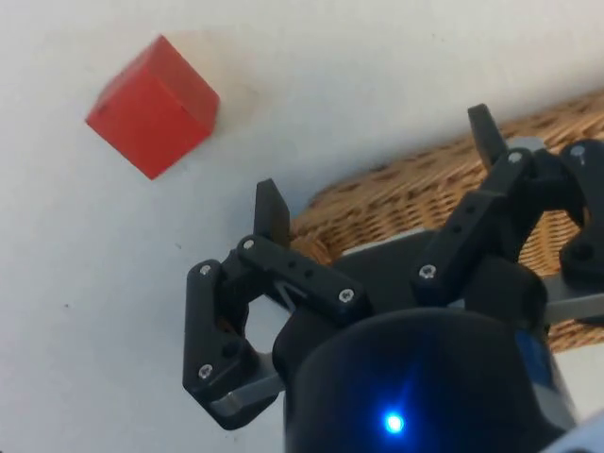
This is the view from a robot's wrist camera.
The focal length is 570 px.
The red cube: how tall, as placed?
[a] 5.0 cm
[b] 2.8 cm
[a] 5.0 cm

